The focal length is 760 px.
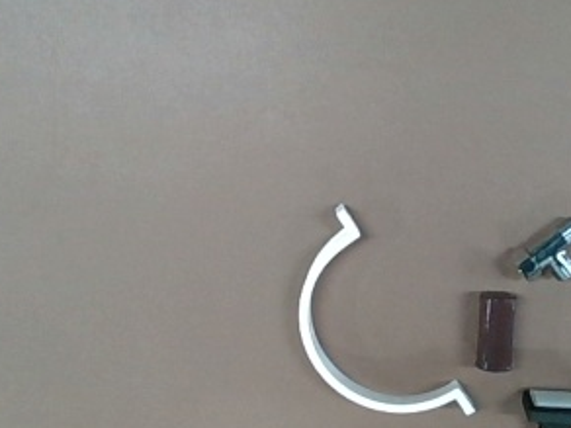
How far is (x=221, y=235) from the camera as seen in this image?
24.78 inches

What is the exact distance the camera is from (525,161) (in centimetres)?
59.3

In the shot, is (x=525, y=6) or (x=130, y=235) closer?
(x=525, y=6)

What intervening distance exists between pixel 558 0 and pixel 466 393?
1.026ft

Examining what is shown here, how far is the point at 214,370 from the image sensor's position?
643mm

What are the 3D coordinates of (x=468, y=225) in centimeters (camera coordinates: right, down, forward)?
(14.7, 1.0, 60.4)

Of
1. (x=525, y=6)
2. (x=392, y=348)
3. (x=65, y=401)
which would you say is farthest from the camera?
(x=65, y=401)

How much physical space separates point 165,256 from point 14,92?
18.0 cm

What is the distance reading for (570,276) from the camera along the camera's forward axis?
1.907 feet

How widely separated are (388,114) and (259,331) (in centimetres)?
20.7

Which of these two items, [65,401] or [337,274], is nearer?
[337,274]

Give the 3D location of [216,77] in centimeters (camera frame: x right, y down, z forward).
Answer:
(-5.4, -10.7, 61.6)

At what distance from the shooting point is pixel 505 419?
0.617m

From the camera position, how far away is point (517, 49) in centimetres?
58.5

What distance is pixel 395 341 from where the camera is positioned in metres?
0.622

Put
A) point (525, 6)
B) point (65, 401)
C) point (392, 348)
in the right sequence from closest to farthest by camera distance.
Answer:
point (525, 6)
point (392, 348)
point (65, 401)

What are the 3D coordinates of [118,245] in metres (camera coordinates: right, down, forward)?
(-0.139, 0.027, 0.641)

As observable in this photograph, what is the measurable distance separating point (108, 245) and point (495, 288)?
0.322m

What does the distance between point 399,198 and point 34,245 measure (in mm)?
309

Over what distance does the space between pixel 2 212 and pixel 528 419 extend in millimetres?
467

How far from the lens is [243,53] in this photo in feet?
2.005

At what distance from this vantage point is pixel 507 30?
0.584 metres

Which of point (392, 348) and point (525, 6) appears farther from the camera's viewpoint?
point (392, 348)
